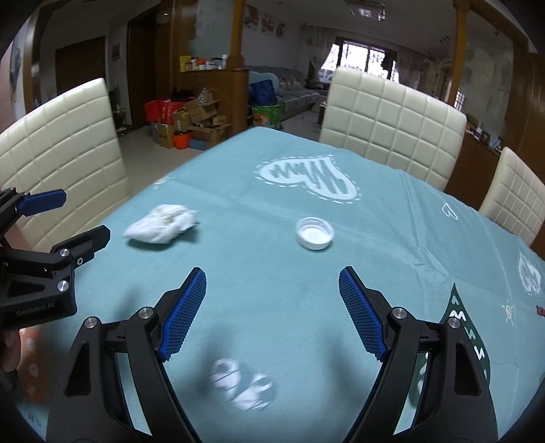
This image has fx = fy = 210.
I want to know how far the spot at pixel x=313, y=63 is from the camera. Measure in meters. Reply in plain English. Looking through the camera, the spot at pixel x=313, y=63 is about 4.351 metres away.
Judging by depth only, is the spot at pixel x=269, y=312 nearer to the viewer than the spot at pixel x=433, y=151? (yes/no) Yes
Can you tell how far the spot at pixel x=308, y=62 is from the camera (meters)? Reply in plain English. The spot at pixel x=308, y=62 sits 4.357 metres from the camera.
